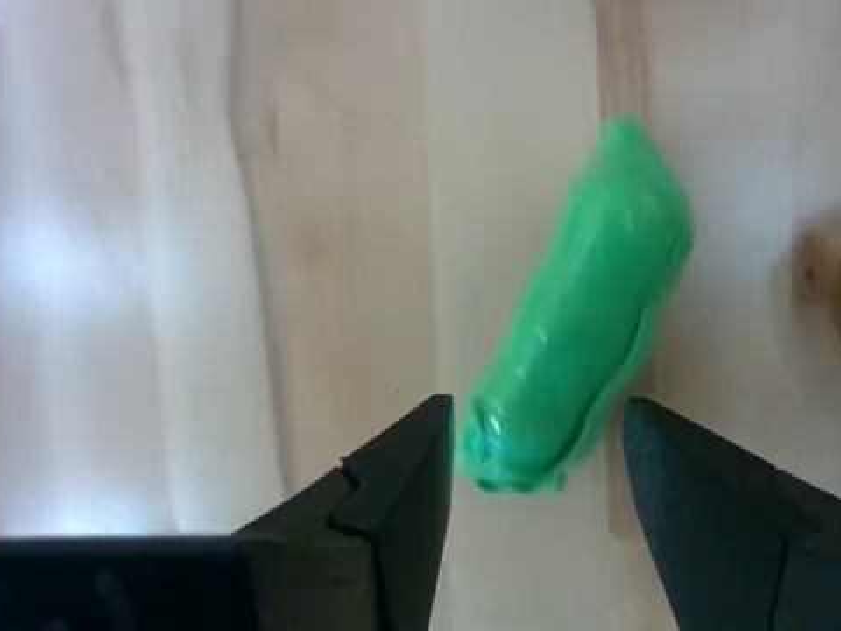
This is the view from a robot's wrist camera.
- the green pea pod range from camera (millimetres): 113
- width of the green pea pod in scene (millimetres): 28
